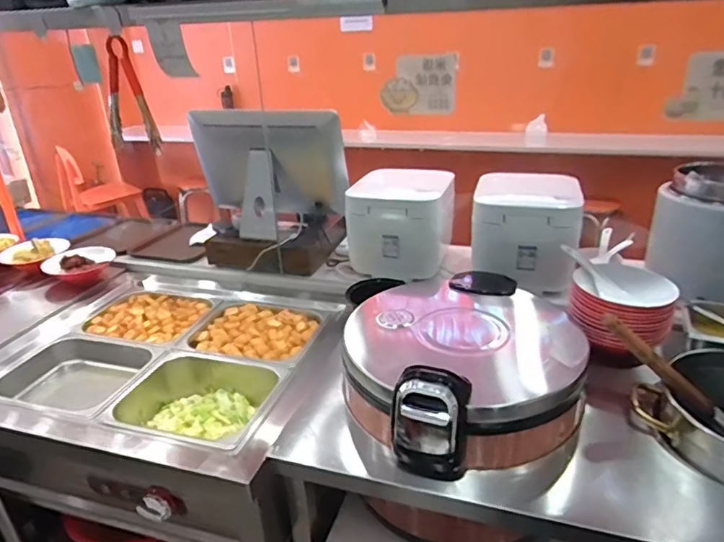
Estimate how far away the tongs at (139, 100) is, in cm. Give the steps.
Edge pixels: (113, 34), (157, 154)
Actual size: about 26.5 cm
Apparent size = sqrt((157 - 113)^2 + (154 - 34)^2) = 128 px
Focal length: about 540 px
Depth = focal length * actual size / apparent size = 540 * 26.5 / 128 = 111.8 cm
